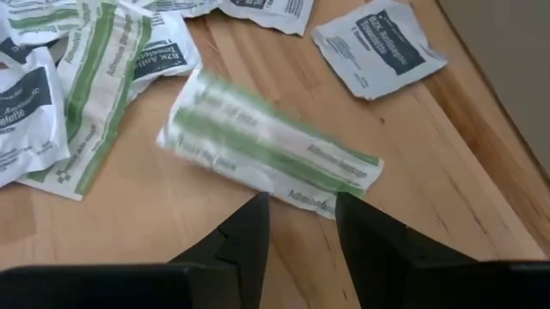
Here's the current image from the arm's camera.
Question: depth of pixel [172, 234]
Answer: 10.7 cm

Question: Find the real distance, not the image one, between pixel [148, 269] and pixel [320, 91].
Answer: 11.4 cm

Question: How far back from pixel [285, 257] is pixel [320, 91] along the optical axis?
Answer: 2.7 cm

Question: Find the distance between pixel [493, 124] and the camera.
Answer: 13.2 cm

